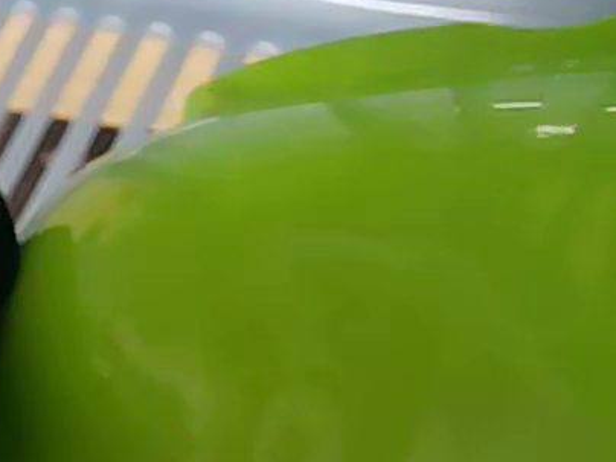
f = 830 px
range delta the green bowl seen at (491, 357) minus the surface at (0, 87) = -8.5in.
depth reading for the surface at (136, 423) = 3.4in.
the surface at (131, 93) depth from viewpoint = 11.7in.
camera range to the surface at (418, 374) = 3.4in.
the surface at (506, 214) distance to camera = 3.7in.
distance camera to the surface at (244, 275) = 3.6in.
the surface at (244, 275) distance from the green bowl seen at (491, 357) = 0.9in.
